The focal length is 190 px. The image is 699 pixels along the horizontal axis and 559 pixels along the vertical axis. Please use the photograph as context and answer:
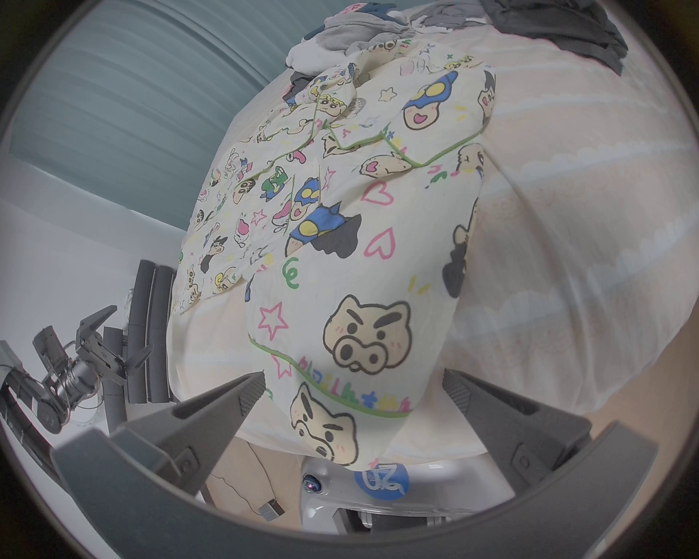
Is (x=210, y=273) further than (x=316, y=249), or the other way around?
(x=210, y=273)

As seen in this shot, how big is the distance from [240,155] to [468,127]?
41.4 centimetres

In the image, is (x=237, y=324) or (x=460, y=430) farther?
(x=237, y=324)

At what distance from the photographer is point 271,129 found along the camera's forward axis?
27.6 centimetres

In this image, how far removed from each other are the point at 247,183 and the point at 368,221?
247mm

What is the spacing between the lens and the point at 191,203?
4.728 feet

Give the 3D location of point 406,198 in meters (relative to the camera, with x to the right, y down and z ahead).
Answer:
(0.036, -0.050, 0.108)

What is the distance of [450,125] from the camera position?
0.109 m

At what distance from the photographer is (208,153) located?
1109 millimetres

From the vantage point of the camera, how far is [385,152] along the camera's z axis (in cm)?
13.2

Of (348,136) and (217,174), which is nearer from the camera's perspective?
(348,136)

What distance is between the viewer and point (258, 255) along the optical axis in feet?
0.575

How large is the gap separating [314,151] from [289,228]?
3.86 inches

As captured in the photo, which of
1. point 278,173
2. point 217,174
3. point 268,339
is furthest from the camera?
point 217,174

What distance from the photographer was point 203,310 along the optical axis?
0.227 m

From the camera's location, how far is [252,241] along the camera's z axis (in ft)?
0.646

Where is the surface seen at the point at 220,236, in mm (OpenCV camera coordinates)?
(-201, -68, 257)

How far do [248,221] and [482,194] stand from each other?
9.64 inches

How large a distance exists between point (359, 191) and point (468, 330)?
11.3 cm

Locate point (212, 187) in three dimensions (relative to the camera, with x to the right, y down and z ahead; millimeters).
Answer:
(-352, -236, 388)

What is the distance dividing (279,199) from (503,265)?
21.0 cm

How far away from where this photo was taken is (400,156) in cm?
12.4

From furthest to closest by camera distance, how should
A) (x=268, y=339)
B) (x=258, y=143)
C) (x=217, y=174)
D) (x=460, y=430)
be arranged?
(x=217, y=174), (x=258, y=143), (x=268, y=339), (x=460, y=430)
